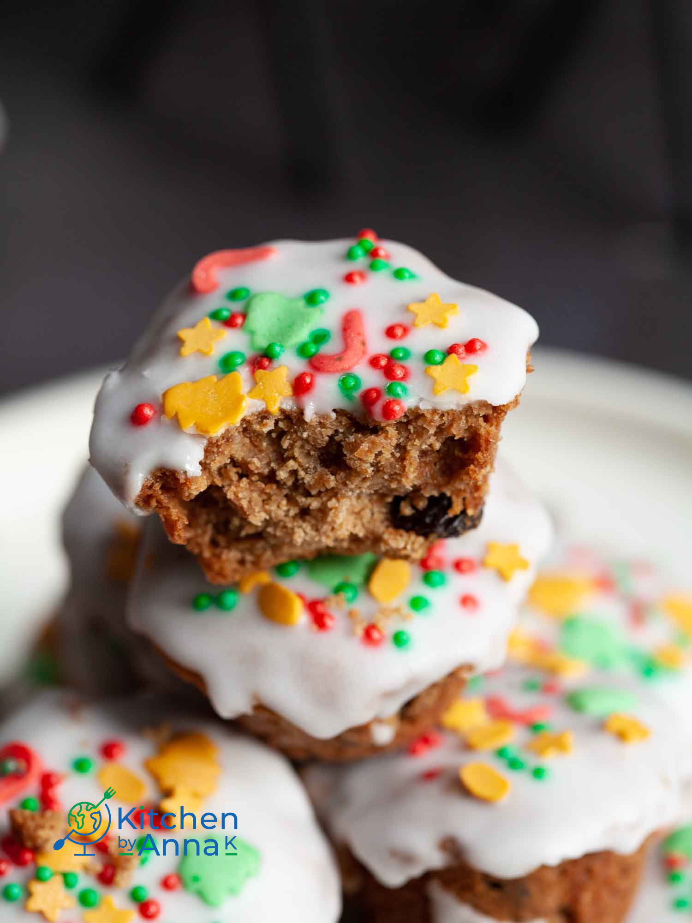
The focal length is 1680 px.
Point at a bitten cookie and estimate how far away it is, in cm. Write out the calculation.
Location: (312, 405)
Endpoints: (94, 453), (526, 357)
Size in the image = √((526 − 94)² + (453 − 357)²) = 443 px
True size ≈ 5.0 cm
Distance = focal length × true size / size in the image = 1680 × 5.0 / 443 = 19.0 cm
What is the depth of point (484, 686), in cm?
23.7
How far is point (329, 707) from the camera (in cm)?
20.2
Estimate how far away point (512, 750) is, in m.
0.217
